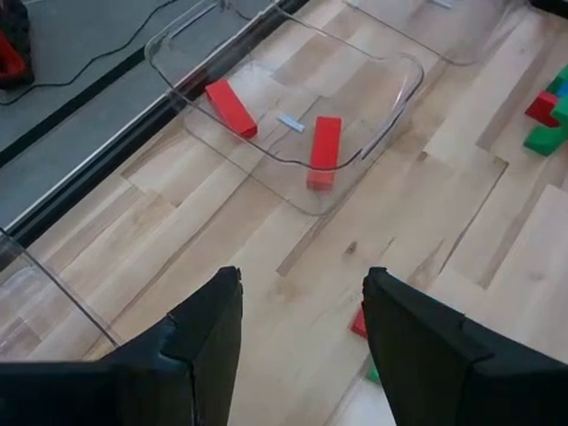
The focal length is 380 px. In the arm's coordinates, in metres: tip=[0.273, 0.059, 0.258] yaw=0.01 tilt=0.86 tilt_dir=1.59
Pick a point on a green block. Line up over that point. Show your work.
Green block: pixel (544, 140)
Spot straight below the gripper: (286, 382)
Error right in the picture ≈ 0.297 m
Error up in the picture ≈ 0.244 m
Picture right, in the arm's axes = (cos(yaw), sin(yaw)) = (cos(0.01), sin(0.01)) = (1.000, 0.010)
Picture up, in the arm's axes = (-sin(yaw), cos(yaw)) = (-0.010, 1.000)
Move = error right × picture right + error up × picture up = 0.297 × (1.000, 0.010) + 0.244 × (-0.010, 1.000) = (0.295, 0.247) m
Goal = tip + move = (0.273, 0.059) + (0.295, 0.247) = (0.568, 0.306) m
Length of the move = √(0.295² + 0.247²) = 0.385 m
Lined up before moving (within 0.02 m)? 0.385 ≥ 0.02, so no
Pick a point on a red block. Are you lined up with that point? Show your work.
Red block: pixel (232, 113)
Spot straight below the gripper: (286, 382)
Error right in the picture ≈ -0.056 m
Error up in the picture ≈ 0.297 m
Picture right, in the arm's axes = (cos(yaw), sin(yaw)) = (cos(0.01), sin(0.01)) = (1.000, 0.010)
Picture up, in the arm's axes = (-sin(yaw), cos(yaw)) = (-0.010, 1.000)
Move = error right × picture right + error up × picture up = -0.056 × (1.000, 0.010) + 0.297 × (-0.010, 1.000) = (-0.059, 0.296) m
Goal = tip + move = (0.273, 0.059) + (-0.059, 0.296) = (0.214, 0.355) m
Length of the move = √((-0.059)² + 0.296²) = 0.302 m
Lined up (within 0.02 m)? 0.302 ≥ 0.02, so no
